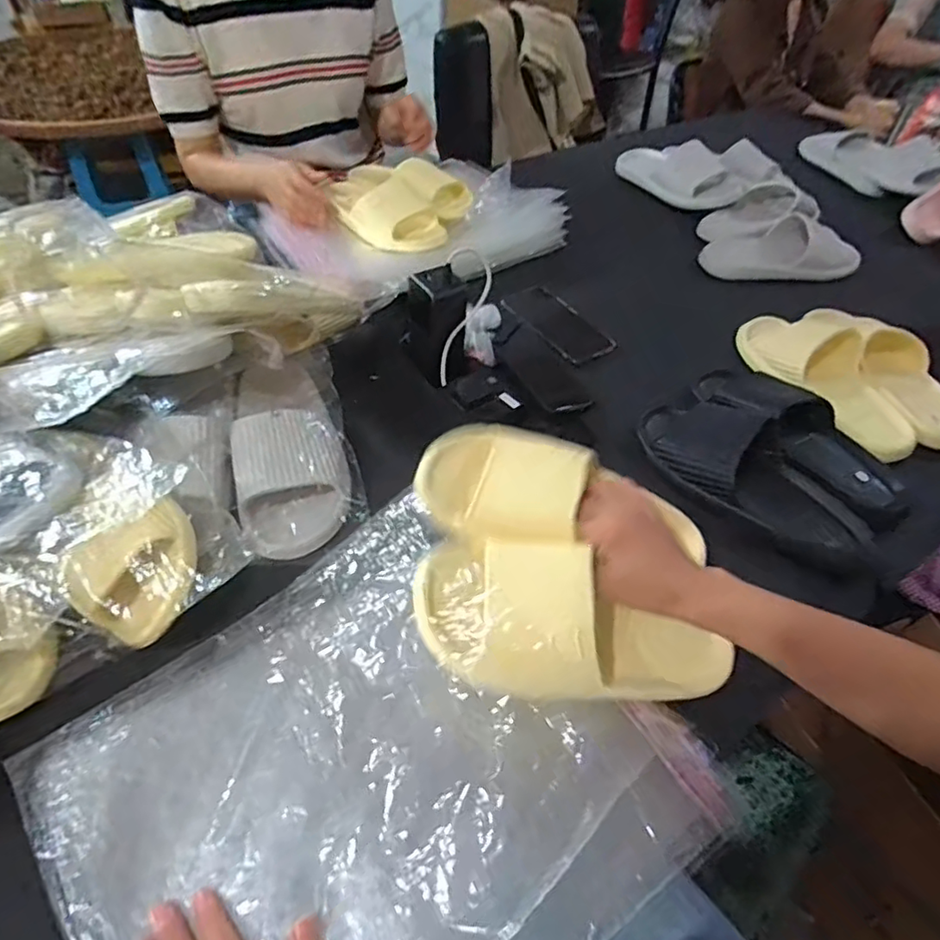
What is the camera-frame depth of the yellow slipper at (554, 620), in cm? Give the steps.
Opposite edges: (418, 632), (733, 646)
Real span across the line of sight ~ 22.9 cm
Span in the image = sqrt((733 - 418)**2 + (646 - 632)**2) = 315 px
Focal length ~ 590 px
Distance = focal length * real span / span in the image = 590 * 22.9 / 315 = 42.9 cm
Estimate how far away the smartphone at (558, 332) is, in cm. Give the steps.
Opposite edges: (518, 293), (600, 358)
Real span across the line of sight ~ 14.3 cm
Span in the image = sqrt((600 - 518)**2 + (358 - 293)**2) = 105 px
Distance = focal length * real span / span in the image = 590 * 14.3 / 105 = 80.4 cm
